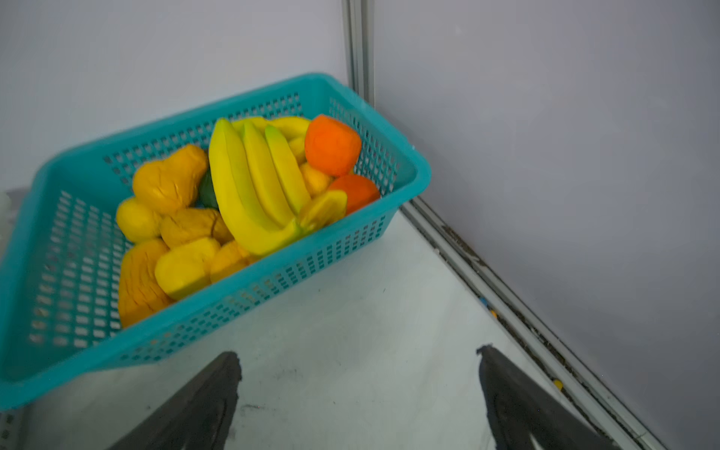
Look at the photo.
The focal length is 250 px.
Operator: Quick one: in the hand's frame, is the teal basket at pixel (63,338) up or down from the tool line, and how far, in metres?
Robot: 0.08 m down
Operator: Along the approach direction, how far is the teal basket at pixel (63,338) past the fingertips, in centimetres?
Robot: 8 cm
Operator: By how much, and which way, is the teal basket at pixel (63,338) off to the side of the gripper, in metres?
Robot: 0.22 m to the left
